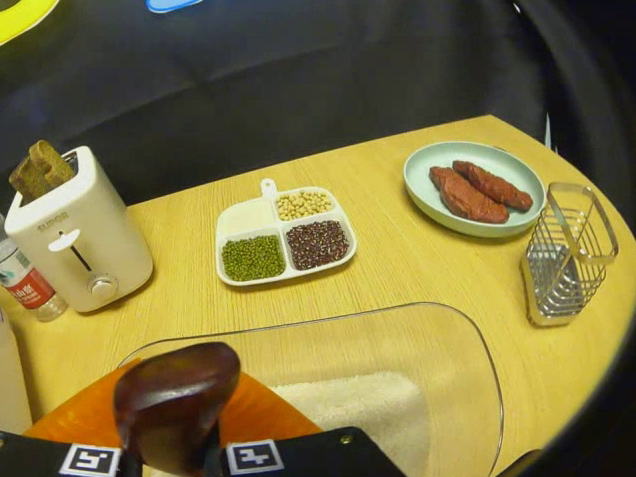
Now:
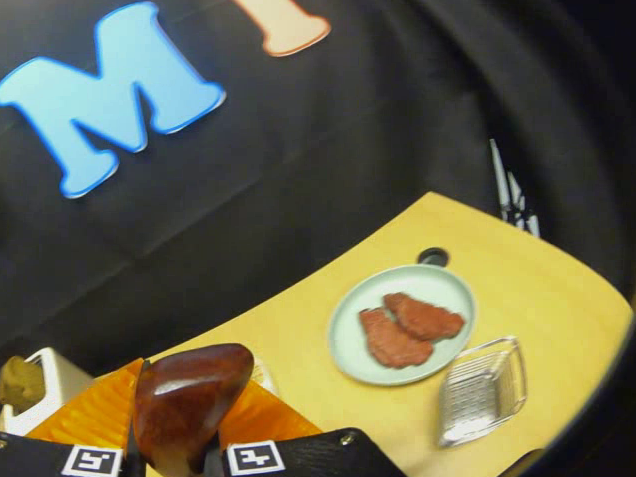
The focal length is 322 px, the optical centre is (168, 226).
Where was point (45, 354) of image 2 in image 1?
[82, 153]
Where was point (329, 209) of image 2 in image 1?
[397, 98]
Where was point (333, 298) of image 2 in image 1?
[401, 156]
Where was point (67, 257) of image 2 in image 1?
[131, 71]
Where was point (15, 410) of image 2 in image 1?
[26, 199]
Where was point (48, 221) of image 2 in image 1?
[121, 30]
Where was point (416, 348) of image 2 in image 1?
[493, 207]
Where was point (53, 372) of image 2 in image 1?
[89, 159]
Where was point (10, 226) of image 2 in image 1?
[79, 31]
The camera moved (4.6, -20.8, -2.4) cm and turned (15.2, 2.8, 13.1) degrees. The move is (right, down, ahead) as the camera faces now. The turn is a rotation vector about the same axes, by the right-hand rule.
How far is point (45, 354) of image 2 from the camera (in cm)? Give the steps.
In image 1: (82, 153)
Lens distortion: too large to triangulate
Estimated depth ≈ 46.5 cm
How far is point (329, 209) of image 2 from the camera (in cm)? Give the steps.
In image 1: (397, 98)
Lens distortion: too large to triangulate
Estimated depth ≈ 59.1 cm
